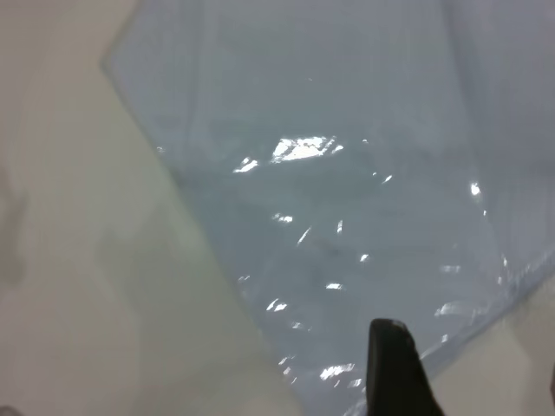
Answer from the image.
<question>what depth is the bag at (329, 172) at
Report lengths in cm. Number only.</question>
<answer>28.0</answer>
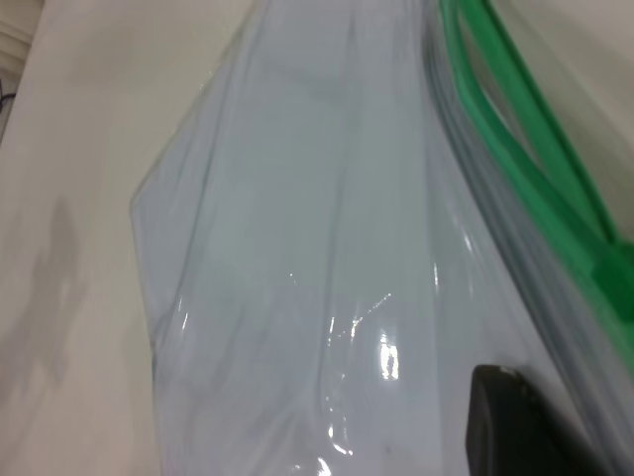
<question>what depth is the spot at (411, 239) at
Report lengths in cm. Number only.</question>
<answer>20.4</answer>
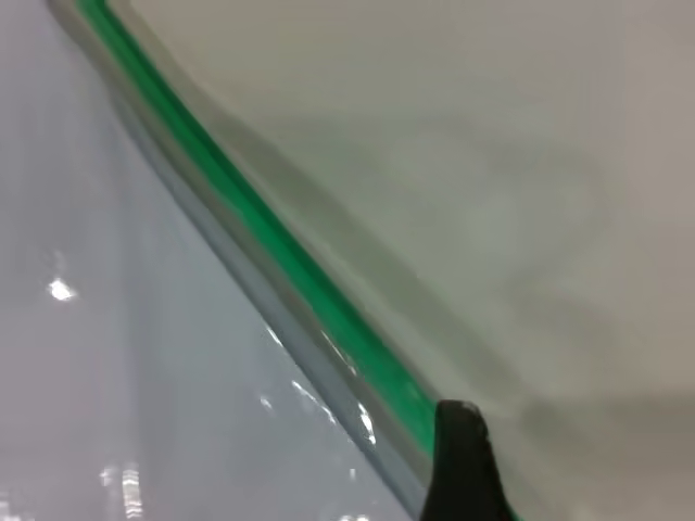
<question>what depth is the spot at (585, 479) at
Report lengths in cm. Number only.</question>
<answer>18.2</answer>
